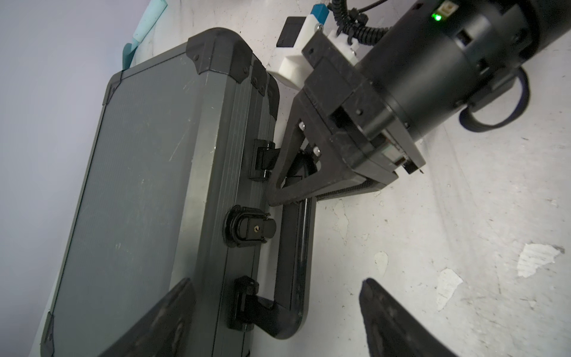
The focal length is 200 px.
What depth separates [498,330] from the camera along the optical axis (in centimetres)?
14.0

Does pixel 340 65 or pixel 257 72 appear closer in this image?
pixel 340 65

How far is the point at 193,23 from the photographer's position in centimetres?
40.2

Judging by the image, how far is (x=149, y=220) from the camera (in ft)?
0.531

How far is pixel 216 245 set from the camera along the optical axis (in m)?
0.139

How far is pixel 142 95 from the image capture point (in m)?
0.209

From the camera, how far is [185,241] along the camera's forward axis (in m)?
0.135

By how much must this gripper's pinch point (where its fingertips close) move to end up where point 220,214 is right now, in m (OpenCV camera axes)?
(-0.044, -0.025, 0.047)

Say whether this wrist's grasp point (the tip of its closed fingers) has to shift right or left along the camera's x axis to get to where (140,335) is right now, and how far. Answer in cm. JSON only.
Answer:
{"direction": "left", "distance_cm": 4.5}

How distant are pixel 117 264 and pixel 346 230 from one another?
20.9cm

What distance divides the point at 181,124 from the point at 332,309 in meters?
0.208

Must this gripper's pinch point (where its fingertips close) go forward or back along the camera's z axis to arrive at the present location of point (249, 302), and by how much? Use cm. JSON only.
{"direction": "forward", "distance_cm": 5.5}

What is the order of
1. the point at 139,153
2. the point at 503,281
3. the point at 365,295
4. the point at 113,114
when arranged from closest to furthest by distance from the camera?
the point at 365,295
the point at 503,281
the point at 139,153
the point at 113,114

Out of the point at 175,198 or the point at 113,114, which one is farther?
the point at 113,114

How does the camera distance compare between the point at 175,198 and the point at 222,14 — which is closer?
the point at 175,198

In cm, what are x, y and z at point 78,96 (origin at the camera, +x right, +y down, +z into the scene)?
(-42.6, -15.5, 41.8)

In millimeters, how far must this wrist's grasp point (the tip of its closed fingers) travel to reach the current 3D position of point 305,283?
50

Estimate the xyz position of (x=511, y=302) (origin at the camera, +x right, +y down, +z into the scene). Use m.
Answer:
(0.161, 0.083, 0.139)

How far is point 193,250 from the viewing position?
130 millimetres

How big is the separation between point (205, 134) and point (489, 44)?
6.38 inches

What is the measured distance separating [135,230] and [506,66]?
25.7 centimetres

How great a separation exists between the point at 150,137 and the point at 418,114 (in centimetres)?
20.9

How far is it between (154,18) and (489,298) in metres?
0.698

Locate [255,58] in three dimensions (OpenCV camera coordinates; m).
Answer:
(-0.023, -0.099, 0.179)

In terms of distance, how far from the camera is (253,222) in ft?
0.496

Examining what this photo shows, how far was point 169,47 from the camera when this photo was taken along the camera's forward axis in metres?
0.426

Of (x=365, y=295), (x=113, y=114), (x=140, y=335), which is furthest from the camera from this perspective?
(x=113, y=114)
